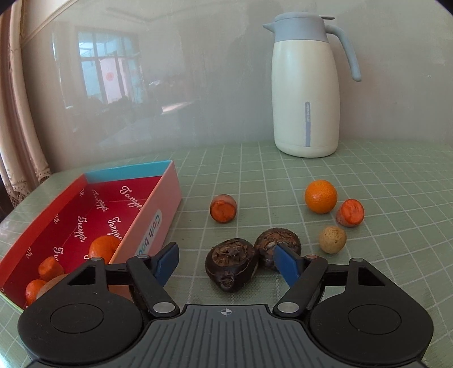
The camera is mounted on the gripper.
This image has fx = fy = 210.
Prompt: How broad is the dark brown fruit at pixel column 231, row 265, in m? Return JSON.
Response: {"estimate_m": 0.043}

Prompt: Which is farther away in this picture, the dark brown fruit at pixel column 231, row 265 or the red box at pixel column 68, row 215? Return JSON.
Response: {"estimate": "red box"}

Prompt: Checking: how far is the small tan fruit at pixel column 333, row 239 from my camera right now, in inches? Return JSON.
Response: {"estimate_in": 6.5}

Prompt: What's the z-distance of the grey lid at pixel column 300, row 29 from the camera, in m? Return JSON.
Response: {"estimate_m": 0.247}

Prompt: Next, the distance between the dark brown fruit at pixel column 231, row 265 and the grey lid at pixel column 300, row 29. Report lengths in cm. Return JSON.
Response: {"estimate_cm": 35.3}

